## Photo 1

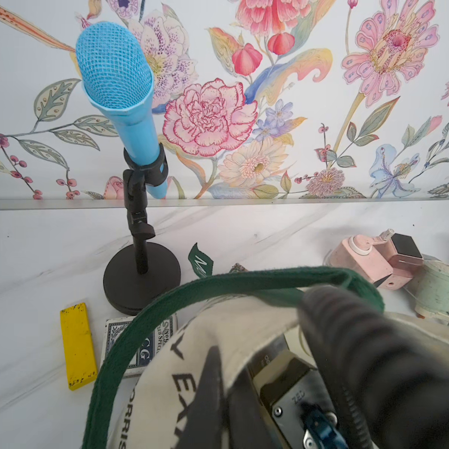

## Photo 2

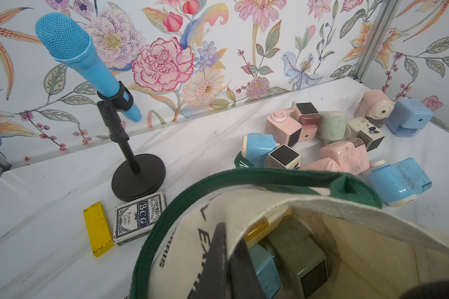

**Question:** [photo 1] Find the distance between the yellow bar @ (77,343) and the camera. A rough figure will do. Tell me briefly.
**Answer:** 31 cm.

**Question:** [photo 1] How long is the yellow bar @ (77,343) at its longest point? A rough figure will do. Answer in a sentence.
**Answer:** I'd say 9 cm.

